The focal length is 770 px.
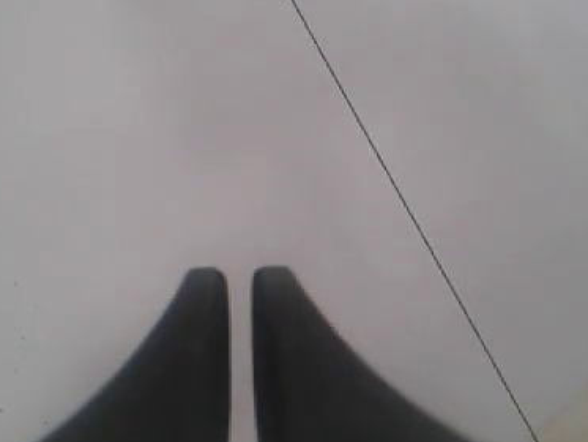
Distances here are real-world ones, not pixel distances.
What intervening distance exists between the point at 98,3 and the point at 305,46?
22.8cm

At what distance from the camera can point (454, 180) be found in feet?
3.028

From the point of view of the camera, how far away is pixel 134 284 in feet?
2.256

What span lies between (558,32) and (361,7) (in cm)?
31.9

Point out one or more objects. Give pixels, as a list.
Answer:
- string (368, 138)

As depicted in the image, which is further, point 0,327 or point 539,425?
point 539,425

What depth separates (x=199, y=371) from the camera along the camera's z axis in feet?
0.276

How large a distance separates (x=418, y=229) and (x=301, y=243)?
0.508 feet

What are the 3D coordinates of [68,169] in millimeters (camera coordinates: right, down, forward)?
(-197, -44, 665)

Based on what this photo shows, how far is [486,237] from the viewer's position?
0.944m

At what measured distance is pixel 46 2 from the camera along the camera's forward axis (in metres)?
0.662

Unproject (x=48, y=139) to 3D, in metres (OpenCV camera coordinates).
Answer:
(-0.212, -0.069, 0.655)

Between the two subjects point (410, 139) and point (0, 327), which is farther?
point (410, 139)

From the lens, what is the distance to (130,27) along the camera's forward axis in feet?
2.306

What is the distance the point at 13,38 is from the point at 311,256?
14.17 inches

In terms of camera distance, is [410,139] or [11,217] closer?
[11,217]

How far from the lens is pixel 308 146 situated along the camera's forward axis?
2.651 ft

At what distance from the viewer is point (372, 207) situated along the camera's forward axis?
84.9 centimetres
